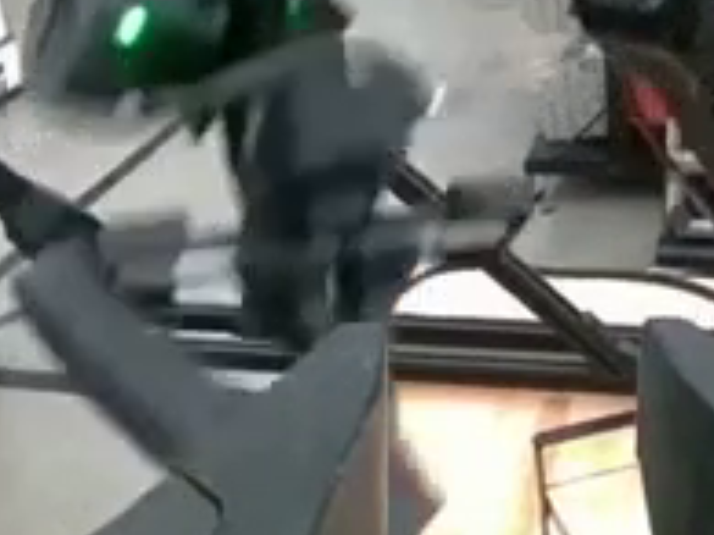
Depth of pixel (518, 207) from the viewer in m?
0.513 meters
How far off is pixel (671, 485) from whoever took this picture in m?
0.094 meters
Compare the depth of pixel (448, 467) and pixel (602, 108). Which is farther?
pixel (602, 108)
